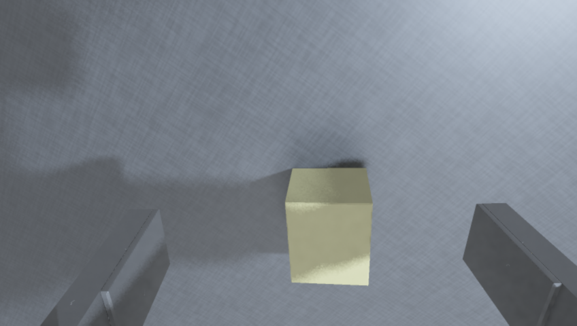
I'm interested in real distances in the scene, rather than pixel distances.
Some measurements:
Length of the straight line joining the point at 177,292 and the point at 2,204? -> 12.8 cm
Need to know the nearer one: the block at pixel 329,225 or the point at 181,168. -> the block at pixel 329,225
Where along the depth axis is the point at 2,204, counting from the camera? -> 22.6 cm
